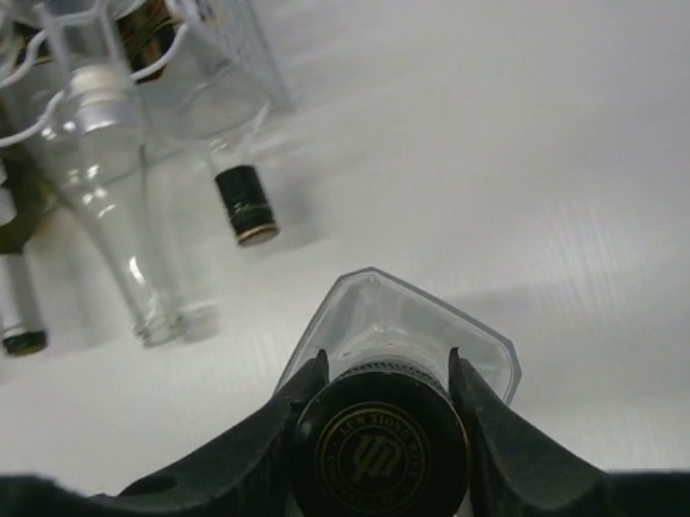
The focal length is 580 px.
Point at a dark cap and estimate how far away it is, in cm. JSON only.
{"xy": [369, 511], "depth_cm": 4.1}
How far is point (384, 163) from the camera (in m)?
0.413
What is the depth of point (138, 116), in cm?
28.2
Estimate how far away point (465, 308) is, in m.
0.398
